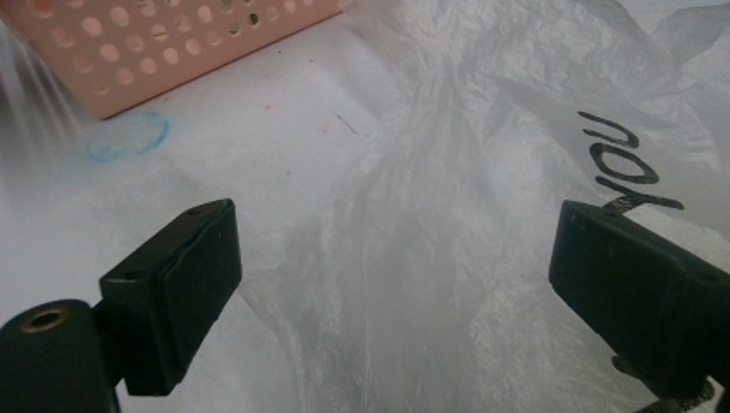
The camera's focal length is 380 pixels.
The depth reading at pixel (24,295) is 0.16 m.
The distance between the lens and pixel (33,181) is 0.21 m.
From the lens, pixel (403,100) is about 0.22 m away.
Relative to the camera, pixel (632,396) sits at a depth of 0.12 m.
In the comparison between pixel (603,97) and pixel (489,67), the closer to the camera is pixel (603,97).
